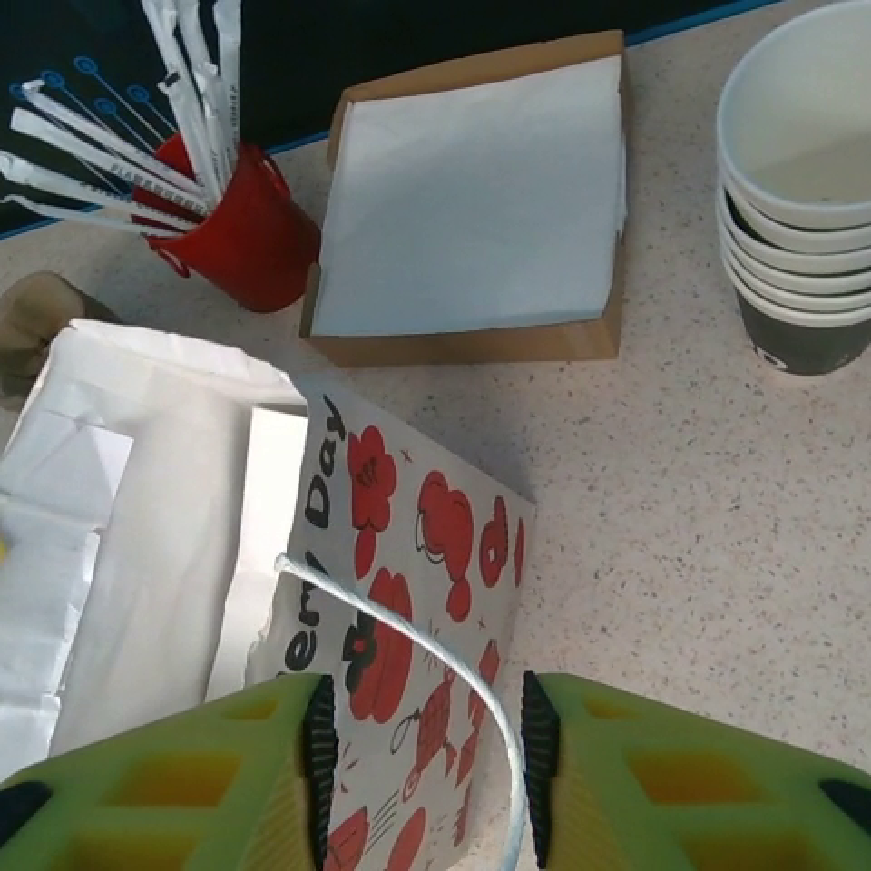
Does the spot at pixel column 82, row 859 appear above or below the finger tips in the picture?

below

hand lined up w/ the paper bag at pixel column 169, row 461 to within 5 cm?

no

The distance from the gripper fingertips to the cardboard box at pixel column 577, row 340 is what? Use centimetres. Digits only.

36.7

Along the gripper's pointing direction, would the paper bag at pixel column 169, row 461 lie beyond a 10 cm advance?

yes

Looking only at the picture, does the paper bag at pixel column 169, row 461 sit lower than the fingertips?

no

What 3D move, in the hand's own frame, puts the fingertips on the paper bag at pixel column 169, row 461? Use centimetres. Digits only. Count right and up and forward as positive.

[-10.1, -6.1, 18.4]

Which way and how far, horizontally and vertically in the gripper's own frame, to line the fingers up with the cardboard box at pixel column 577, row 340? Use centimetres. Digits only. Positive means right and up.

[9.5, -6.3]

